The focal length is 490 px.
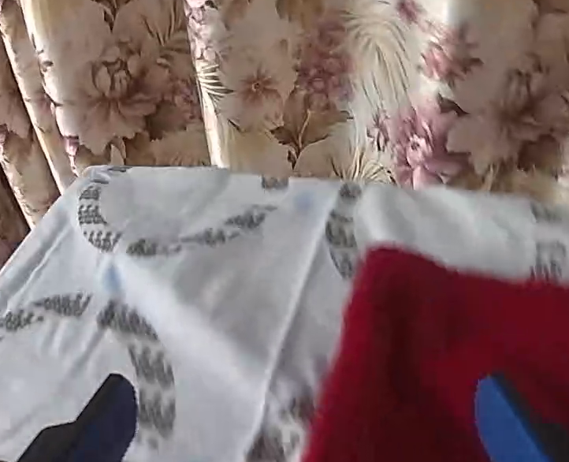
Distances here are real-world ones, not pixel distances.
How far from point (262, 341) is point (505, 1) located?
1.129ft

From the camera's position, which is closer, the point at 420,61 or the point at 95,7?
the point at 420,61

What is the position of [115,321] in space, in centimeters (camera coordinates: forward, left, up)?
(27.7, 10.2, -5.4)

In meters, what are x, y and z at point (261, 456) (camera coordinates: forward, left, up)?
(0.207, 0.011, -0.104)

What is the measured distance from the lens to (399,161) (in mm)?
505

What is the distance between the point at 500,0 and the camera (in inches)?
13.94

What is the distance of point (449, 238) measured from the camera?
304mm

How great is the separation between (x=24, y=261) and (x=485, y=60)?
414mm

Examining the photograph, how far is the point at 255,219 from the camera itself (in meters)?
0.333

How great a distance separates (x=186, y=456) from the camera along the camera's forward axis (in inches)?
8.24

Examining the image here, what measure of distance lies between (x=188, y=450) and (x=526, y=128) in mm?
464

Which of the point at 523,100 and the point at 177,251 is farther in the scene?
the point at 523,100

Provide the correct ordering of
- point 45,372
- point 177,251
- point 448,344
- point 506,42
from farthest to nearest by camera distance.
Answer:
point 506,42 > point 177,251 > point 45,372 > point 448,344

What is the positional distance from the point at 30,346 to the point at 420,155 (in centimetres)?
38.1

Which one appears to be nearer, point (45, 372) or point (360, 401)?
point (360, 401)

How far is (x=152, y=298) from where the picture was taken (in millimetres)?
283

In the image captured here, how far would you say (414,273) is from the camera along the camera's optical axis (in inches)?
9.41

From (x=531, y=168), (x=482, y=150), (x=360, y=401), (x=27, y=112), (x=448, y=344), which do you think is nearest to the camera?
(x=360, y=401)

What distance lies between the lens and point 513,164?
503 mm

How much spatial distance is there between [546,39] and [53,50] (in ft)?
1.712

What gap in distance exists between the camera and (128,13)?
0.521m

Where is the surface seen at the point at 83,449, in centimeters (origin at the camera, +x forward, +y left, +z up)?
(8.3, 4.0, -4.3)

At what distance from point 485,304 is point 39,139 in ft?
2.024
